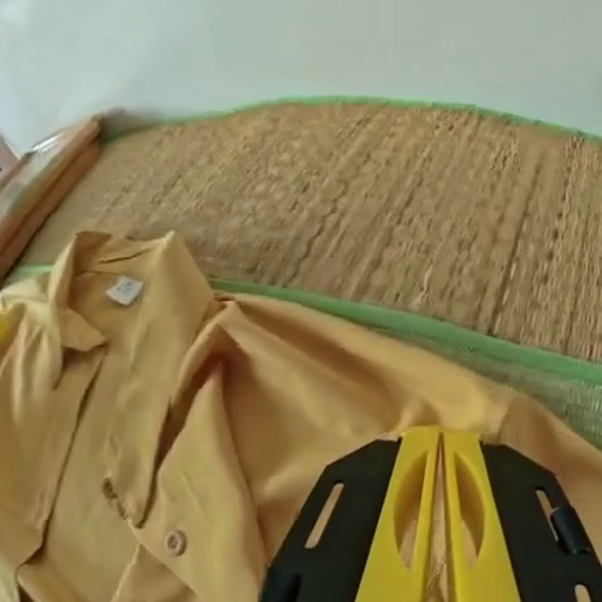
Prompt: I'm trying to figure out how much farther back pixel x=531, y=138 is than the woven straw mat seen at x=597, y=227. Any idea? A rough figure will do.
Response: ~9 cm

Prompt: Is pixel x=246, y=186 out past 60 cm from the camera? (Y/N)
Response: N

Prompt: is pixel x=278, y=115 more distant from the lens than pixel x=381, y=136
(Y/N)
Response: Y

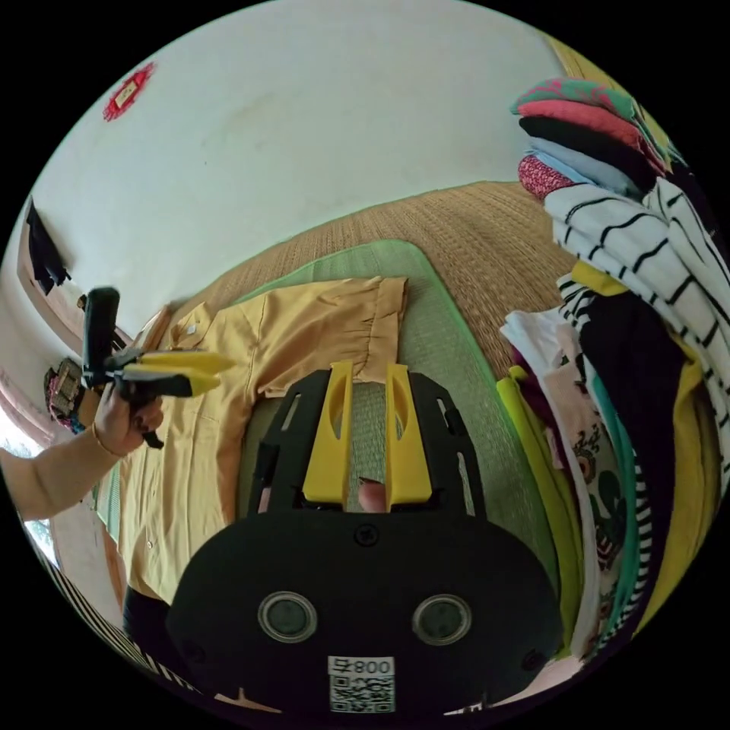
Prompt: I'm trying to figure out how much farther back pixel x=213, y=242 is than pixel x=435, y=246. Any idea? A rough figure will do.
Response: ~22 cm

Prompt: Is the straw mat seen at x=471, y=236 out past 80 cm from the camera? (Y/N)
Response: N

Prompt: is pixel x=426, y=261 more distant from the lens than pixel x=283, y=360
(Y/N)
Response: Y

